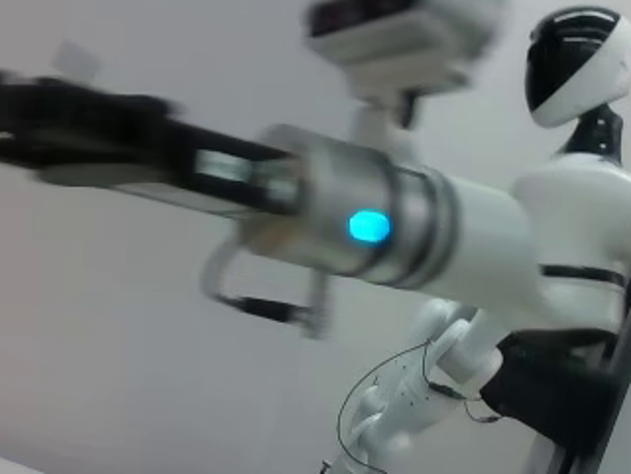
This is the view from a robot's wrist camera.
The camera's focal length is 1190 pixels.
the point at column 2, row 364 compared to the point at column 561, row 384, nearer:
The point at column 2, row 364.
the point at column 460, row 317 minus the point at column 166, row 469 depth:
1.13 meters.
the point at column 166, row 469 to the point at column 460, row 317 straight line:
1.18 meters.
